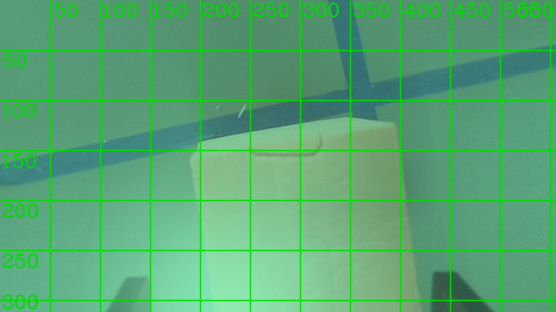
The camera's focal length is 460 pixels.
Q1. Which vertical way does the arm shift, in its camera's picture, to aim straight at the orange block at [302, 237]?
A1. I'd say up.

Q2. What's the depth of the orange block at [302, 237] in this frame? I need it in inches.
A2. 5.2 inches.

